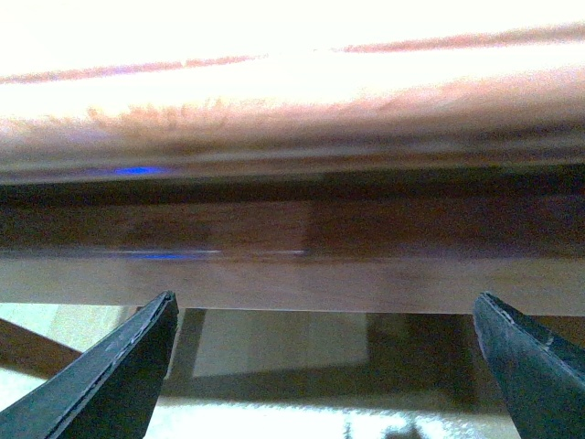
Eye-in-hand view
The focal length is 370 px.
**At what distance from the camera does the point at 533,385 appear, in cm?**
Roughly 8.0 centimetres.

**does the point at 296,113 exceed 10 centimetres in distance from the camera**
No.

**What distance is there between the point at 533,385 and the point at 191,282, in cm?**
Roughly 9.9 centimetres.

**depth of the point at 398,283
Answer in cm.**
Roughly 11.0 centimetres.

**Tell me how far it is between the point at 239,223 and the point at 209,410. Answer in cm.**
Roughly 70.6 centimetres.

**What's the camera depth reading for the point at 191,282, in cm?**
Roughly 12.3 centimetres.

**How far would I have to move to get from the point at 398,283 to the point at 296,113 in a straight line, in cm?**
Roughly 6.5 centimetres.

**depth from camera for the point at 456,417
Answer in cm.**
Roughly 64.3 centimetres.

